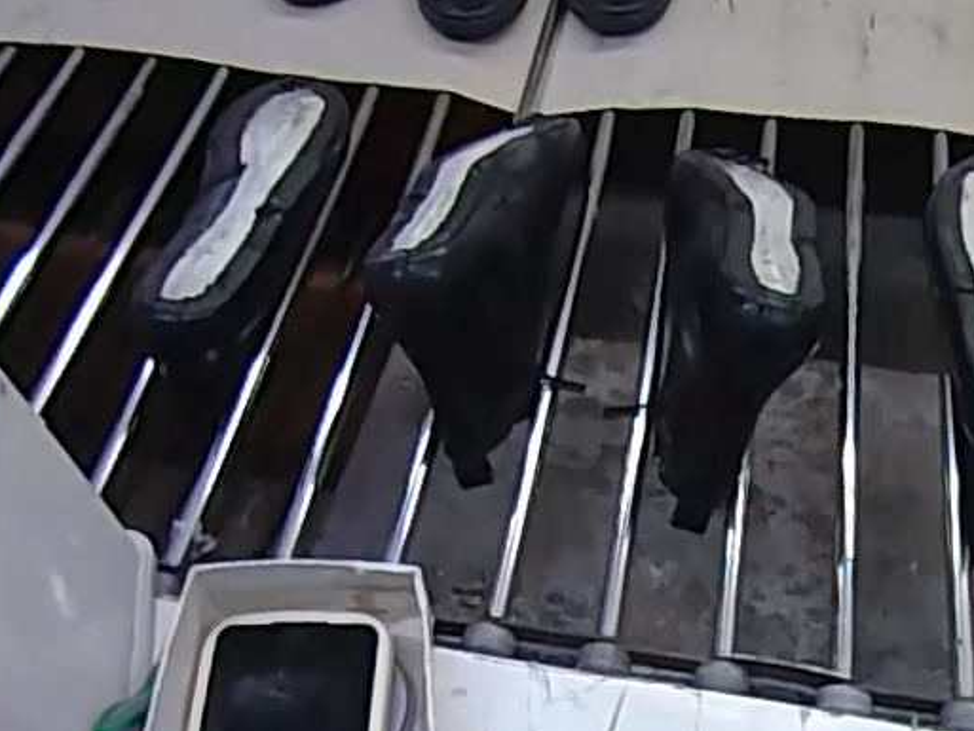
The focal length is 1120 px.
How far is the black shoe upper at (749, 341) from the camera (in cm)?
63.3
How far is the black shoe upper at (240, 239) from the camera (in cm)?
71.0
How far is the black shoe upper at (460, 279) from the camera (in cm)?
65.9
